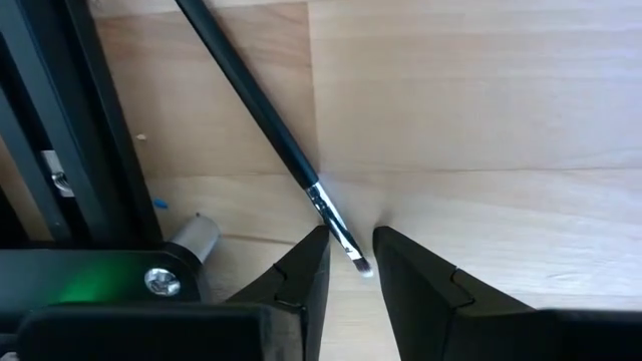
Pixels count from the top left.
Depth estimate for the surface at (528,224), please. Round it. Answer: approx. 10 cm
Find the real distance, not the image one, between the surface at (447,91) and the paintbrush at (286,151). Round it. Answer: approx. 5 cm
Please tell me the depth of the paintbrush at (286,151) as seen from the camera. Round it. Answer: approx. 9 cm
Work out how far the surface at (447,91) is from the camera's viewpoint. Round it. Answer: approx. 8 cm
Say how far the surface at (528,224) is from the surface at (274,108). Round it. Answer: approx. 8 cm
Give the depth of the surface at (627,284) relative to the camera. Round it. Answer: approx. 10 cm
Which is closest to the camera between the surface at (274,108) and the surface at (363,270)? Answer: the surface at (274,108)
